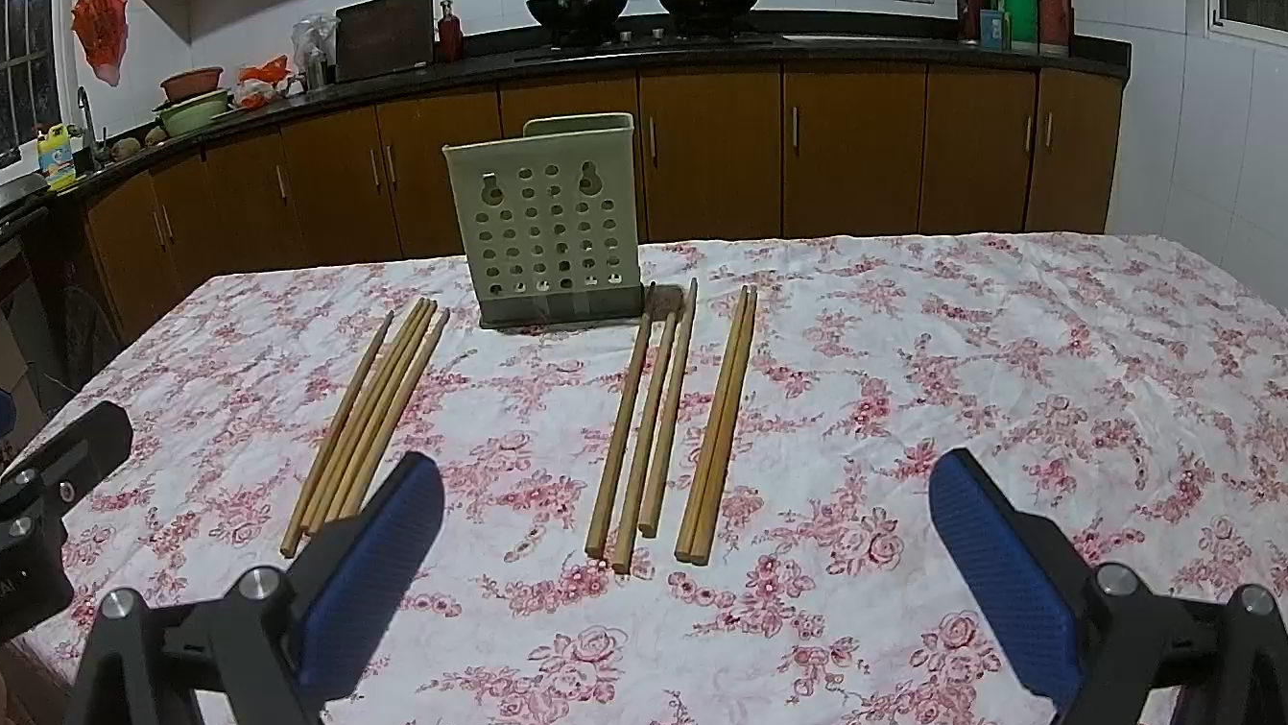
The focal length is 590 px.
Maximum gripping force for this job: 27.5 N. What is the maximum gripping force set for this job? 27.5 N
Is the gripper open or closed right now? It is open.
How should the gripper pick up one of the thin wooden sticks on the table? Close gently across the middle of a single stick, taking care not to catch or knock the ones beside it.
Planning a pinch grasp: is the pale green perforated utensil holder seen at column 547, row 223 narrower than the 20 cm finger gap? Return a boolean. true
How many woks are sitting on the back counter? There are two dark, rounded woks or pans on the back counter.
